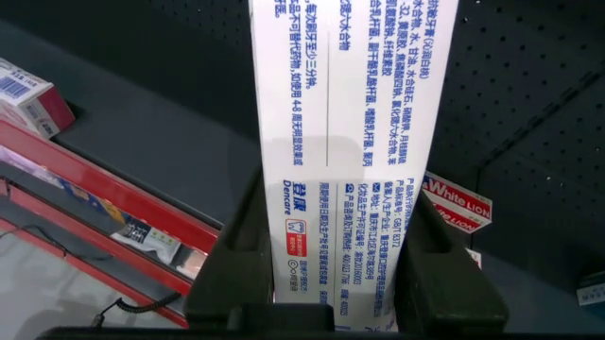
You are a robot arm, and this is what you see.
1. The tall white toothpaste box at (354, 142) further away than the spot at (529, 141)? (Y/N)
N
2. From the tall white toothpaste box at (354, 142), how far is the spot at (23, 143)? Give it in mm.
Around 467 mm
3. How far does the spot at (289, 232) lie from the point of view of this shot? Give it in mm.
Around 85 mm
